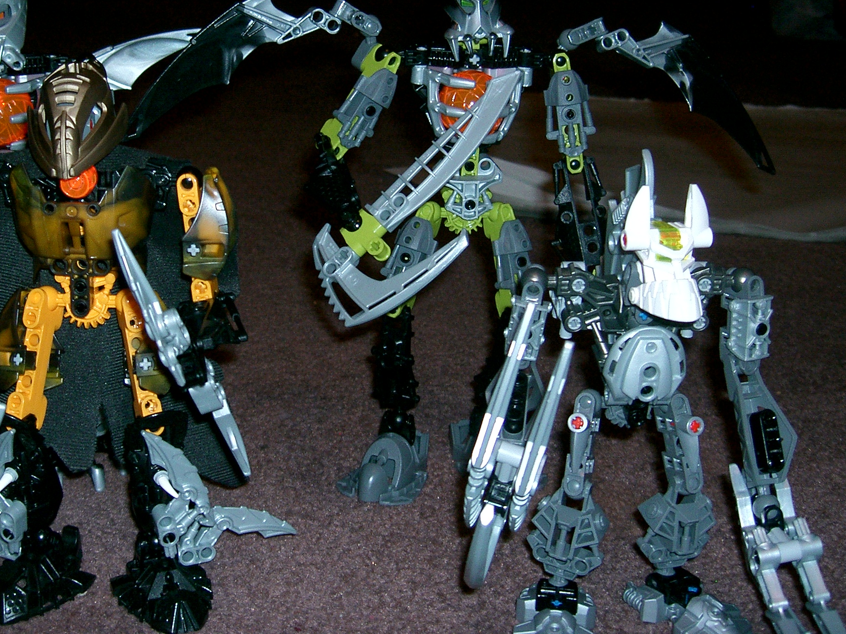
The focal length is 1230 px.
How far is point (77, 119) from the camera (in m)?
0.440
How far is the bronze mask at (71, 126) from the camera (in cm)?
45.5
